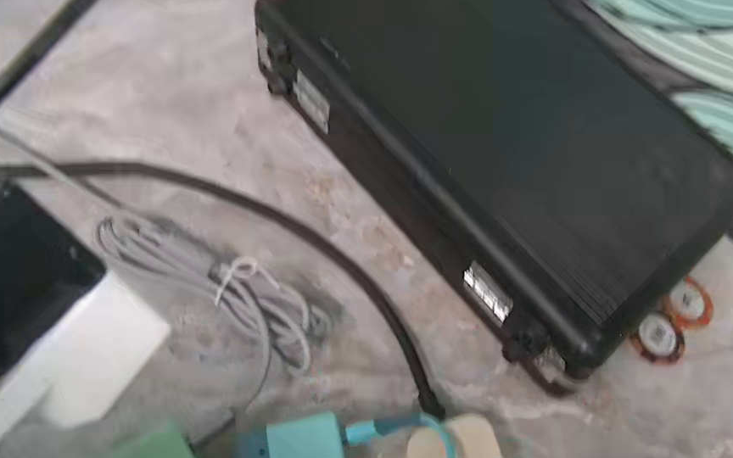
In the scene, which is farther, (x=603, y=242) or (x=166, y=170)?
(x=166, y=170)

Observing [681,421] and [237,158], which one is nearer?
[681,421]

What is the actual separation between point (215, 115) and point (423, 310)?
0.608ft

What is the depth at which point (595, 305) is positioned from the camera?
0.285m

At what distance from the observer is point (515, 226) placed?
308mm

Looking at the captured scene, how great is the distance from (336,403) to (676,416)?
0.211 meters

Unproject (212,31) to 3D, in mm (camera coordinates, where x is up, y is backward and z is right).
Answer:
(130, -449, -106)

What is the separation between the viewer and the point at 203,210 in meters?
0.361

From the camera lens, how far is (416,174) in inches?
12.60

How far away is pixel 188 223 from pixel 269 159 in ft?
0.218

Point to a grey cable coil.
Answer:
(232, 293)

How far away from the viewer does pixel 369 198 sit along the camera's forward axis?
0.383m

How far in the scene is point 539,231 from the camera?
0.308 m

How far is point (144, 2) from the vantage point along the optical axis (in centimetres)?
45.7

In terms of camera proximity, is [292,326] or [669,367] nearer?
[292,326]

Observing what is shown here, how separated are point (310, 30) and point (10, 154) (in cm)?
18.3

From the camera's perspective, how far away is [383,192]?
354 mm

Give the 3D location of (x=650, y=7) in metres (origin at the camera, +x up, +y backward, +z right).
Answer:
(0.162, -0.436, 0.225)
